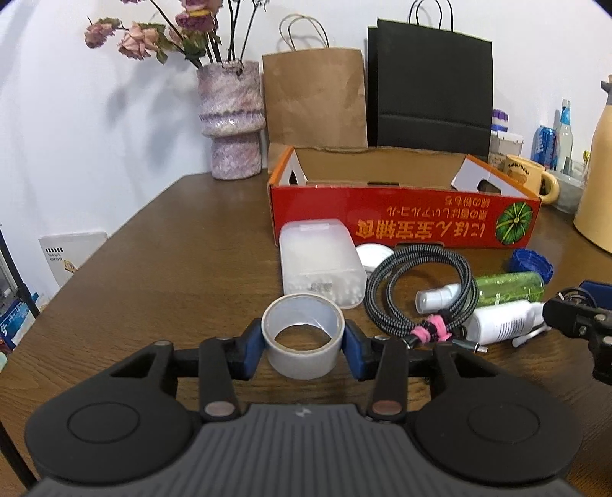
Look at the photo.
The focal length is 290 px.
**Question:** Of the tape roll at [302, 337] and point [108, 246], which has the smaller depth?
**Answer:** The tape roll at [302, 337]

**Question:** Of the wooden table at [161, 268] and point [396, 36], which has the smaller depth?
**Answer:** The wooden table at [161, 268]

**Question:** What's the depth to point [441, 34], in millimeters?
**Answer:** 386 millimeters

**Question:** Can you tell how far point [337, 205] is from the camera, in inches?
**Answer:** 11.2 inches

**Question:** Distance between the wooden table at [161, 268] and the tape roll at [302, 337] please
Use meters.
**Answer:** 0.188 meters

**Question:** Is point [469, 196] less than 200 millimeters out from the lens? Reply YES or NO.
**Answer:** NO

